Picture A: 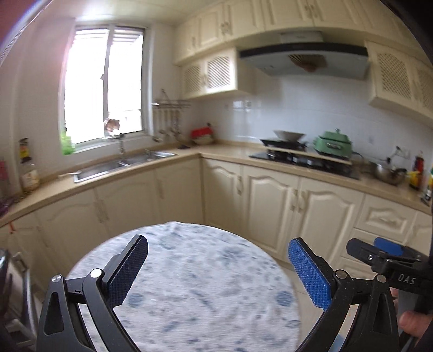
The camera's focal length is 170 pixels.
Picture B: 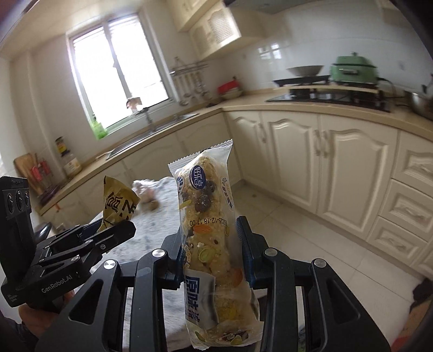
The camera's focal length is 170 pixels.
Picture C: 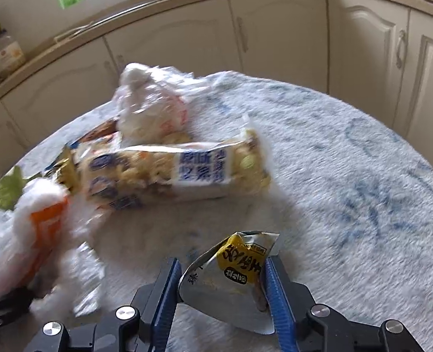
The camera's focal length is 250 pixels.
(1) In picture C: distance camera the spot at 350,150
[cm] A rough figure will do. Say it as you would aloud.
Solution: seventeen centimetres
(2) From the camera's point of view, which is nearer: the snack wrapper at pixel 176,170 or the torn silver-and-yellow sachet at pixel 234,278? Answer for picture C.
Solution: the torn silver-and-yellow sachet
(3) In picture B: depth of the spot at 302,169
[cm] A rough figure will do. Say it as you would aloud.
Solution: eighty-four centimetres
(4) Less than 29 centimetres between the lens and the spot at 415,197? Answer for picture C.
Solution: yes
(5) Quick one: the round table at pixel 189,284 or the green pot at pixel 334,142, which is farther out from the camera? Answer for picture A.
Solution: the green pot
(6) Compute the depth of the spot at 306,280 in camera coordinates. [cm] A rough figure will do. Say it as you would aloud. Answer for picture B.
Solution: six centimetres
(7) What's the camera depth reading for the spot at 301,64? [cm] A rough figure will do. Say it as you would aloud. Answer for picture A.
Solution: ninety-one centimetres
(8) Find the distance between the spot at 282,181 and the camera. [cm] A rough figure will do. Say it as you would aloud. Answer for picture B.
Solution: one hundred six centimetres
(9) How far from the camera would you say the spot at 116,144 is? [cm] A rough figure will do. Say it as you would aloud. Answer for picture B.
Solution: one hundred thirty-four centimetres
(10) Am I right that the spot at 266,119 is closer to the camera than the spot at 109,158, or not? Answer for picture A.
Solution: no
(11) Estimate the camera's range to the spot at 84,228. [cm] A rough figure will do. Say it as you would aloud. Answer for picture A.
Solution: seventy-eight centimetres
